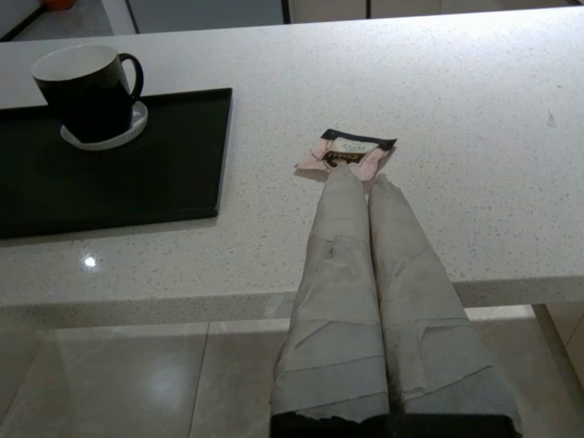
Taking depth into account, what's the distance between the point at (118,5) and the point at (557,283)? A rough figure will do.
192cm
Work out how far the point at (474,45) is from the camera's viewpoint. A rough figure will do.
65cm
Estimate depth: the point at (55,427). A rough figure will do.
121cm
